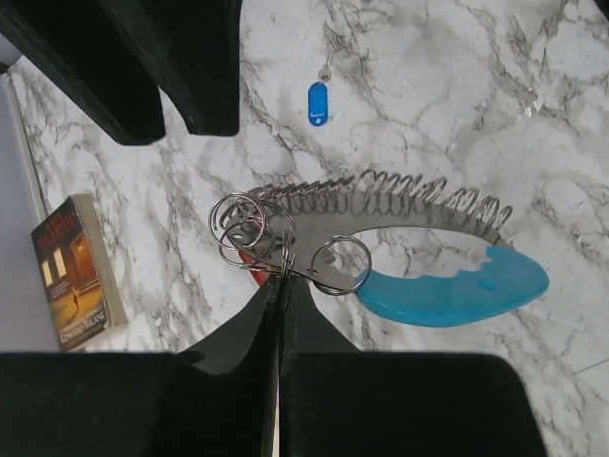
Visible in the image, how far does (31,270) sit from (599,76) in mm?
732

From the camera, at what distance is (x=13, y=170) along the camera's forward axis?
2.065 ft

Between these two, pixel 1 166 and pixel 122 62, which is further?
pixel 1 166

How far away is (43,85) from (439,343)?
2.288ft

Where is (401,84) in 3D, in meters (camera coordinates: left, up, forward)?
(-0.098, 0.145, 0.398)

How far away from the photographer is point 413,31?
39.7 cm

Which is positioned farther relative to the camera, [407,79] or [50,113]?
[50,113]

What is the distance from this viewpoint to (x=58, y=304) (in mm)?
561

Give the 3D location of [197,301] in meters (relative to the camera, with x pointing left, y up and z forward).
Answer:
(0.132, -0.090, 0.480)

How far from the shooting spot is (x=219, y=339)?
3.38 inches

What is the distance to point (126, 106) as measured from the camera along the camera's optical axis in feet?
0.347

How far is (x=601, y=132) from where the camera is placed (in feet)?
1.075

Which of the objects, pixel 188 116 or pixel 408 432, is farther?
pixel 188 116

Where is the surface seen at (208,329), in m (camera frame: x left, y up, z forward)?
(0.116, -0.122, 0.471)

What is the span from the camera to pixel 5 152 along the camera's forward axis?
633 mm

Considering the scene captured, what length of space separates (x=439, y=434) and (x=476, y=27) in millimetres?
429

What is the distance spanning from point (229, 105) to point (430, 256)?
31.7 centimetres

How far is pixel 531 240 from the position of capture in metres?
0.342

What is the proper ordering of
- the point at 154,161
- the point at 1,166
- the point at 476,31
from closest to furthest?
1. the point at 476,31
2. the point at 154,161
3. the point at 1,166

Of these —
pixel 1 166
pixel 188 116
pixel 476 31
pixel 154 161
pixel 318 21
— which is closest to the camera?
pixel 188 116

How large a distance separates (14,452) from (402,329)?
0.380 metres

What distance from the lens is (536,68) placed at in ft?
1.149

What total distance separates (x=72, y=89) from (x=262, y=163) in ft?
1.193
